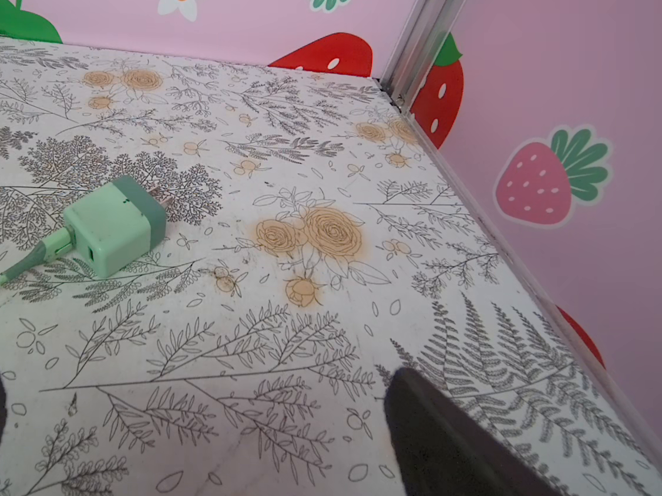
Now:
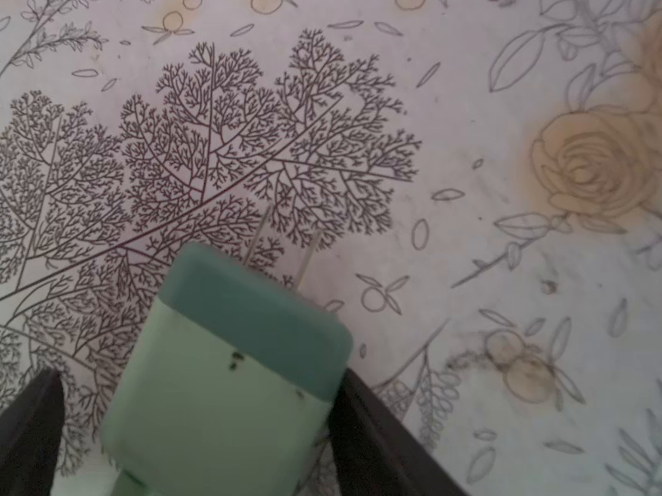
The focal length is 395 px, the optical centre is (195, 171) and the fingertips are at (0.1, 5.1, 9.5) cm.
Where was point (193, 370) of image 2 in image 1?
[110, 199]
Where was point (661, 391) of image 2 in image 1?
[269, 303]
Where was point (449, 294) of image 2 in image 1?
[209, 251]
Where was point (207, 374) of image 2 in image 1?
[114, 201]
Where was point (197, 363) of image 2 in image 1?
[112, 197]
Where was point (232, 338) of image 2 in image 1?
[127, 195]
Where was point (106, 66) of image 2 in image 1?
[120, 141]
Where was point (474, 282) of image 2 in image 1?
[220, 250]
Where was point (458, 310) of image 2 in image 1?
[210, 256]
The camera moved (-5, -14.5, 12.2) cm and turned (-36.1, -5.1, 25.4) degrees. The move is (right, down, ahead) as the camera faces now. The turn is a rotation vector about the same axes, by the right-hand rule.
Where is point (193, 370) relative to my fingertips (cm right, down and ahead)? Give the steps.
Match in image 1: (110, 199)
Lens distortion: small
With the camera's turn undone = (110, 199) rotated by (36.1, 5.1, -25.4) degrees = (99, -31)
Shift in y = -31 - 370 = -401 px
Pixels from centre = -31 - 171 = -202 px
Depth = (focal length * move down - pixels from centre * move ahead) / shift = (395 * (-14.5) - (-202) * 12.2) / (-401) = (-5727.5 - (-2464.4)) / (-401) = -3263.1 / (-401) = 8.1 cm
Right of the camera ≈ 0.0 cm
Down from the camera ≈ 3.8 cm
From the fingertips = (right, down, depth) - fingertips = (0.0, 3.8, 8.1) - (0.1, 5.1, 9.5) = (-0.1, -1.3, -1.4) cm
Is that point where the fingertips would close? maybe
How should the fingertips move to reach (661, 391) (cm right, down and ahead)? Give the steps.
Match in image 1: (269, 303)
Lens distortion: small
With the camera's turn undone = (269, 303) rotated by (36.1, 5.1, -25.4) degrees = (303, -2)
Shift in y = -2 - 391 = -393 px
Pixels from centre = -2 - 171 = -173 px
Depth = (focal length * move down - pixels from centre * move ahead) / shift = (395 * (-14.5) - (-173) * 12.2) / (-393) = (-5727.5 - (-2110.6)) / (-393) = -3616.9 / (-393) = 9.2 cm
Right of the camera ≈ 10.9 cm
Down from the camera ≈ 4.8 cm
From the fingertips = (right, down, depth) - fingertips = (10.9, 4.8, 9.2) - (0.1, 5.1, 9.5) = (10.8, -0.3, -0.3) cm
Is that point where the fingertips would close? no
